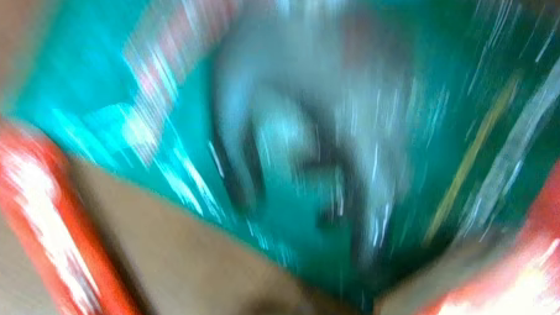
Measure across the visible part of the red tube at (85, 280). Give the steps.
Real span ≈ 2.9 cm
Opposite edges: (53, 299), (113, 264)
Span in pixels = √((113 - 53)² + (299 - 264)²) = 69 px
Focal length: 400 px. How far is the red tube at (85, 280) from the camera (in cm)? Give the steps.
Depth = focal length · real span / span in pixels = 400 · 2.9 / 69 = 16.8 cm
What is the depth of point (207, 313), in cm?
17.0
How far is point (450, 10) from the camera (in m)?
0.16
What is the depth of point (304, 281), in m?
0.17
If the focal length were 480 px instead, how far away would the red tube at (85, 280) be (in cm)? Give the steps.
Depth = focal length · real span / span in pixels = 480 · 2.9 / 69 = 20.2 cm
